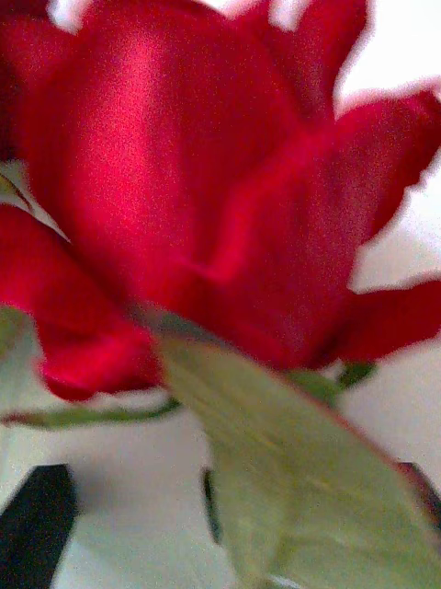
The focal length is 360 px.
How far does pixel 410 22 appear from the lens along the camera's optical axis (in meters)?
0.109

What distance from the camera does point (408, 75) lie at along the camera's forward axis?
10.8 centimetres

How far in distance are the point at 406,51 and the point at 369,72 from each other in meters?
0.013

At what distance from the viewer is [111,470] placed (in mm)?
105

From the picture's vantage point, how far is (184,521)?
0.342 ft

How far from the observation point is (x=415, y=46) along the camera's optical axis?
0.356ft

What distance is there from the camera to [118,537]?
0.104 meters

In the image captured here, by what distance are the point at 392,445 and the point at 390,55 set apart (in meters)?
0.117

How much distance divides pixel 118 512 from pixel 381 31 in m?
0.164

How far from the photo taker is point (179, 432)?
105 mm

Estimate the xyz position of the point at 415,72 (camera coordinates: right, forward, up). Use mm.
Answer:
(61, 108, 68)

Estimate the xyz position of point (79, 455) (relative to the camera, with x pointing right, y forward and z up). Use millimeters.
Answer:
(-39, 104, -46)

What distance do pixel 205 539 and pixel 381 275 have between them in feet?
0.305

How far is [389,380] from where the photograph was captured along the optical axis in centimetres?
10.5

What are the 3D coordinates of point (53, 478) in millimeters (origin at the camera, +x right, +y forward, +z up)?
(-43, 96, -49)

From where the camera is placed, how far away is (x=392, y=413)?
4.16 inches
